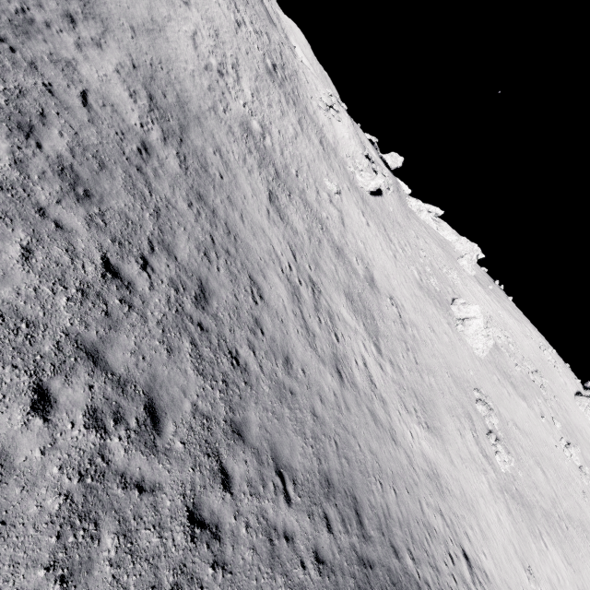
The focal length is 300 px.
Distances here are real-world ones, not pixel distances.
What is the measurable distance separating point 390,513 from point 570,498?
29.2 m

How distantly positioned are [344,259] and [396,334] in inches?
274

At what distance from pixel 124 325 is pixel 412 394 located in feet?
60.3

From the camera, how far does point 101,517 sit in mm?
4754

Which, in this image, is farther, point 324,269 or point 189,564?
point 324,269

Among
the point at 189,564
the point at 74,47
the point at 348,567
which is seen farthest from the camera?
the point at 74,47

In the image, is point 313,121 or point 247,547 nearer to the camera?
point 247,547

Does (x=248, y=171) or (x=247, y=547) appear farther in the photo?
(x=248, y=171)

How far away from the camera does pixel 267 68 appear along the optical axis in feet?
91.4

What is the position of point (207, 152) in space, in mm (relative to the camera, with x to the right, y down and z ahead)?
(-4275, -6989, 14477)

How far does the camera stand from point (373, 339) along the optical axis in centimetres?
1955

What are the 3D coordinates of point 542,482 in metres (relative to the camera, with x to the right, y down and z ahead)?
(21.89, 16.59, 26.09)

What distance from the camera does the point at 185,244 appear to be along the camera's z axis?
9.90m

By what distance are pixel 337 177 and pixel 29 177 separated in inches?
1126

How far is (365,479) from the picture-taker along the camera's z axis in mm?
11641

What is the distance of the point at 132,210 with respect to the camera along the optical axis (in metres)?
8.70

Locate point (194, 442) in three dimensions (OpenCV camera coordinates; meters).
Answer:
(-2.26, 3.35, 6.68)

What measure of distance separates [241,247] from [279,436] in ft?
25.4

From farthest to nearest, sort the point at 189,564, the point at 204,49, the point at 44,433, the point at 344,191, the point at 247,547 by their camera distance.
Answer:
the point at 344,191
the point at 204,49
the point at 247,547
the point at 189,564
the point at 44,433

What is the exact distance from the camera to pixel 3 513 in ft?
13.0

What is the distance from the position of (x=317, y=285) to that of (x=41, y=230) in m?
13.2

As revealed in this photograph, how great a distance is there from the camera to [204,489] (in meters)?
6.32

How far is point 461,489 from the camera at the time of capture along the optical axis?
17.9 meters
